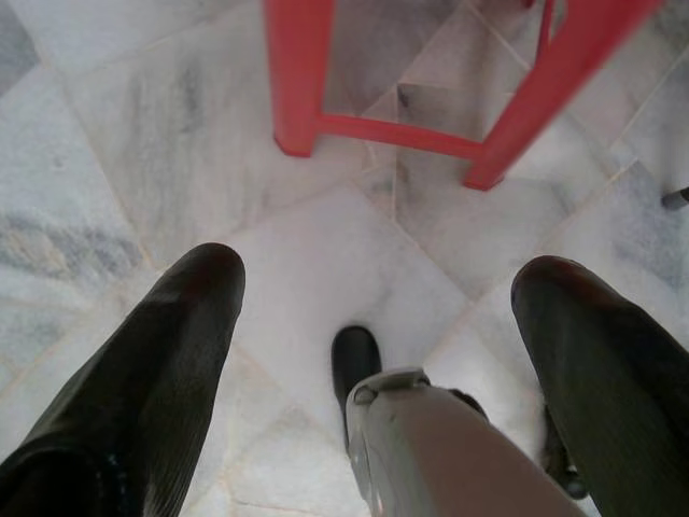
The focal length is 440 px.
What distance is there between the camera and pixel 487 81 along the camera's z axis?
65.6 centimetres

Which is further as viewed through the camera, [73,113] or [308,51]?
[73,113]

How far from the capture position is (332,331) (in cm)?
63.0

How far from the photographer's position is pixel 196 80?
0.648 meters

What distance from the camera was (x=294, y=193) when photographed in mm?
639

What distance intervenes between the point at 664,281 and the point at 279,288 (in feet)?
1.906

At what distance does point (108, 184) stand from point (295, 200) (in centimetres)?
27.7

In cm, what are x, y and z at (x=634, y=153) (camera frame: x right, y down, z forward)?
(45.1, -16.2, 65.6)

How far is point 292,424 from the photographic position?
621 millimetres

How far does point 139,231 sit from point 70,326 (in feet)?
0.555

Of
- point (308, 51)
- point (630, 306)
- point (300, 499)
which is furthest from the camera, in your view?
point (300, 499)

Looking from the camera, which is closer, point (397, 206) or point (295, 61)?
point (295, 61)

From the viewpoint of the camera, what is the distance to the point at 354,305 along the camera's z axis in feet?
2.075

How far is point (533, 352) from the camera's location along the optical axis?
10.0 cm

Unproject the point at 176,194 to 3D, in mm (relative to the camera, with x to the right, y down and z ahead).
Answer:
(-243, -95, 639)

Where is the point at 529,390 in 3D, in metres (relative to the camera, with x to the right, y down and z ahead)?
(0.275, 0.193, 0.630)

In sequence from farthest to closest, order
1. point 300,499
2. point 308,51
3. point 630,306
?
point 300,499 > point 308,51 > point 630,306

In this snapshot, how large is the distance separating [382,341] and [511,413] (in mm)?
216

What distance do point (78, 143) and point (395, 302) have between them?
524 mm

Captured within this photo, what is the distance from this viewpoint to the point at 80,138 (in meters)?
0.643

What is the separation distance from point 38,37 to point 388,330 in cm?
68.0

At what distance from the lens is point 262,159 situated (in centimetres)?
64.2
